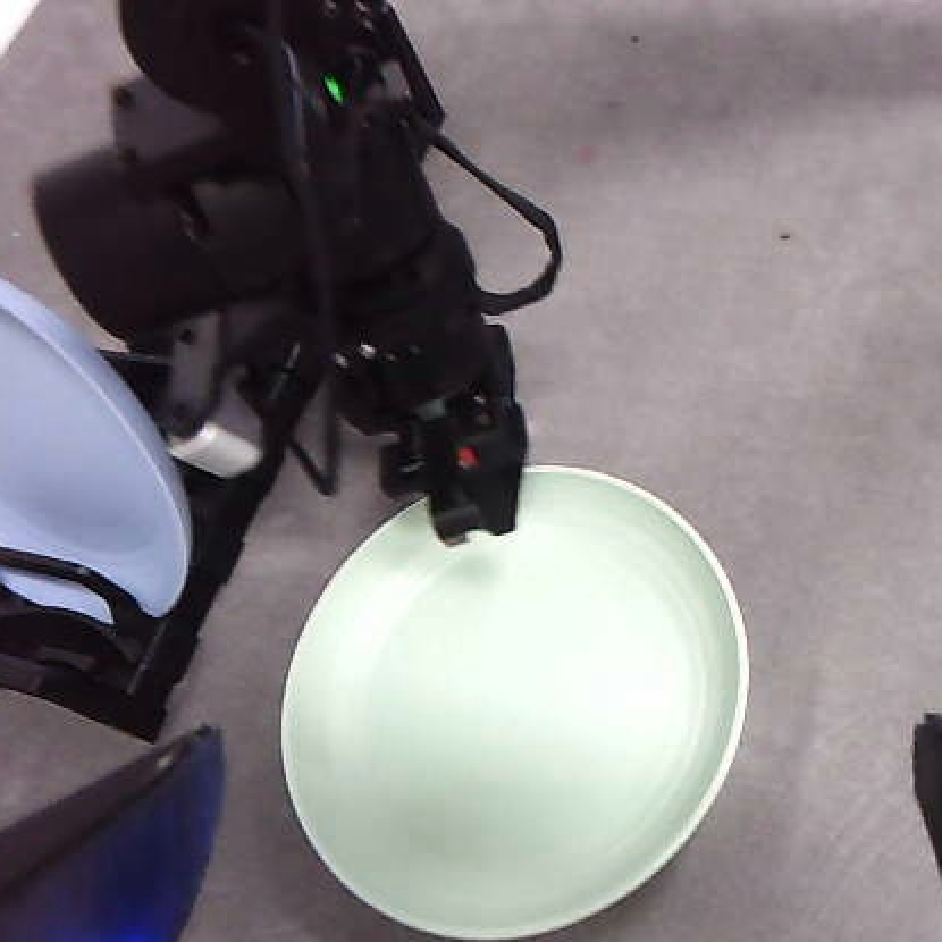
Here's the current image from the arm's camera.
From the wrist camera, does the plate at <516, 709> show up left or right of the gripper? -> left
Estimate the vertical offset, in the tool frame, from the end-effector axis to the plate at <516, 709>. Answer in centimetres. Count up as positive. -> -14.7
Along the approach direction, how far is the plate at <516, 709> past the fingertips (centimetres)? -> 27.2
